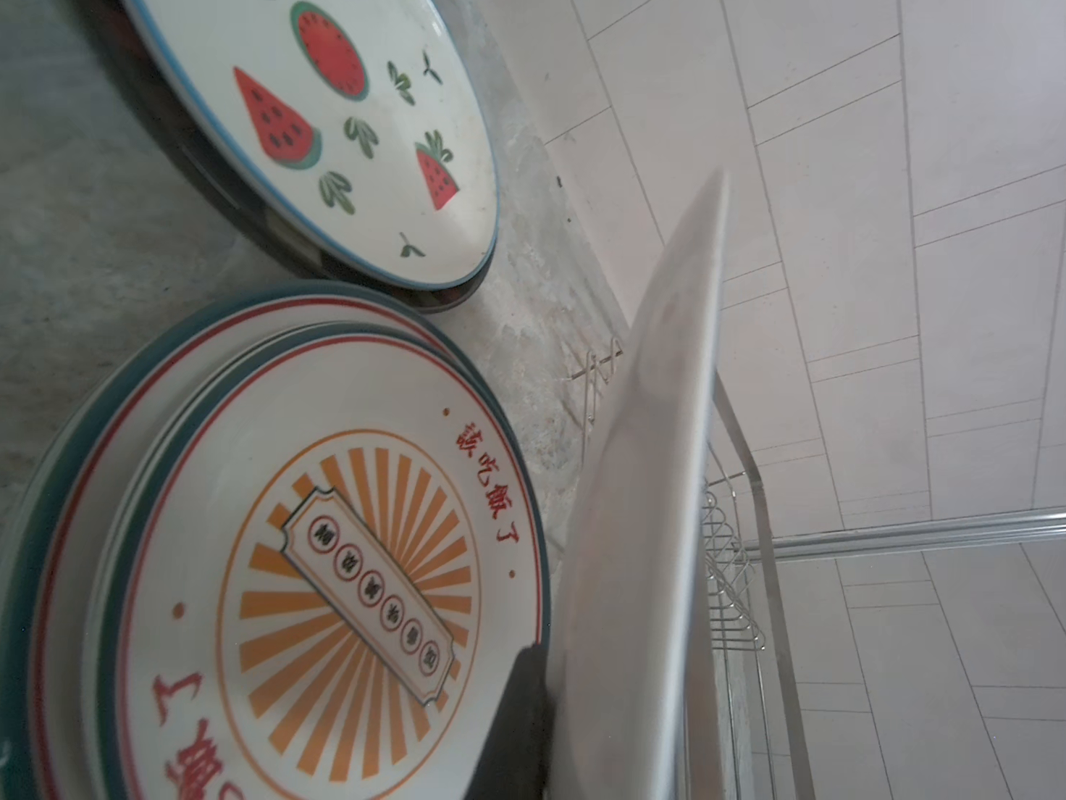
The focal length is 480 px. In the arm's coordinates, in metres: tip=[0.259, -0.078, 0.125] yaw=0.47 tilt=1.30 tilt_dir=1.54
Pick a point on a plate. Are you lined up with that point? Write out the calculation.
Plate: at (319, 605)
Where the gripper would land if lowered straight down: (260, 685)
Gap right in the image ≈ 0.013 m
Gap up in the image ≈ 0.020 m
Image right, in the arm's axes = (cos(yaw), sin(yaw)) = (cos(0.47), sin(0.47)) = (0.892, 0.453)
Image up, in the arm's axes = (-sin(yaw), cos(yaw)) = (-0.453, 0.892)
Move = gap right × image right + gap up × image up = 0.013 × (0.892, 0.453) + 0.020 × (-0.453, 0.892) = (0.003, 0.024) m
Goal = tip + move = (0.259, -0.078) + (0.003, 0.024) = (0.262, -0.054) m
Length of the move = √(0.003² + 0.024²) = 0.024 m
Lined up (within 0.02 m)? 0.024 ≥ 0.02, so no
